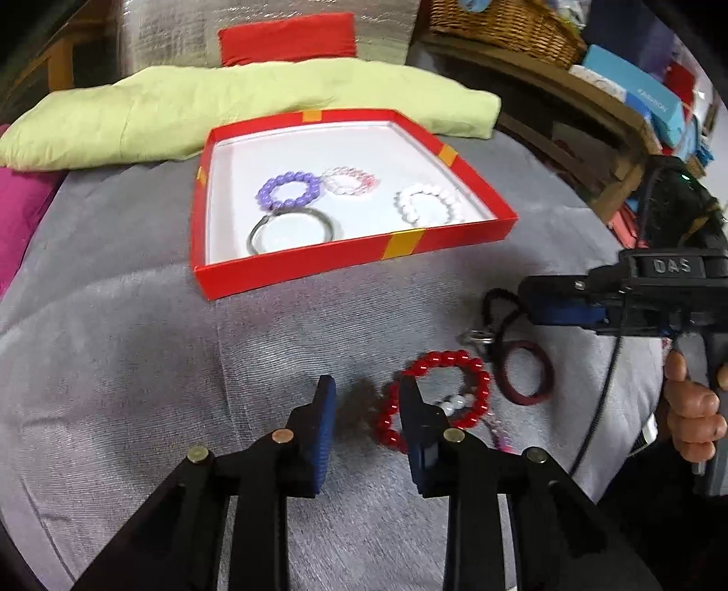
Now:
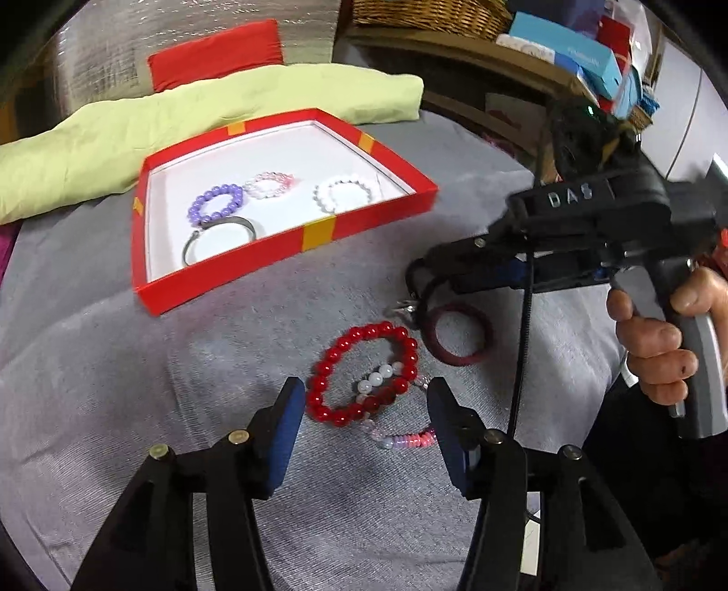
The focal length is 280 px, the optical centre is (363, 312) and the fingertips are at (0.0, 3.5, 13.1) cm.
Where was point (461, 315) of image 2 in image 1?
[528, 353]
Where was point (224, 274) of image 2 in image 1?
[294, 269]
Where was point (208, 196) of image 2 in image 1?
[281, 181]
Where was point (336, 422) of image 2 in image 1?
[401, 448]
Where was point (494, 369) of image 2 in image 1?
[550, 412]
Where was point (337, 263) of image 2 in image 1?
[415, 279]
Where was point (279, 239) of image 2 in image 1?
[364, 243]
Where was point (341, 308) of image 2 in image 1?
[417, 327]
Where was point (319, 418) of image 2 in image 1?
[385, 442]
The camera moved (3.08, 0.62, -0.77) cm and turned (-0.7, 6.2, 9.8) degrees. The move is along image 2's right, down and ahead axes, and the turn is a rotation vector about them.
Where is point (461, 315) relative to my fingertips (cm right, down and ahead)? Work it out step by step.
In image 1: (528, 353)
Lens distortion: too large to triangulate
Depth by eye ≈ 19.3 cm
Right of the camera ≈ 7.0 cm
Down from the camera ≈ 0.2 cm
Offset = (right, down, depth) − fingertips = (7.0, 0.2, 19.3) − (0.0, 3.5, 13.1) = (7.0, -3.3, 6.2) cm
Between the fingers? no
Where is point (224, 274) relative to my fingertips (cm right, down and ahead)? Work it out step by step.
In image 1: (294, 269)
Lens distortion: too large to triangulate
Depth by eye ≈ 17.6 cm
Right of the camera ≈ -9.7 cm
Down from the camera ≈ -2.6 cm
Offset = (right, down, depth) − fingertips = (-9.7, -2.6, 17.6) − (0.0, 3.5, 13.1) = (-9.7, -6.1, 4.5) cm
Between the fingers? no
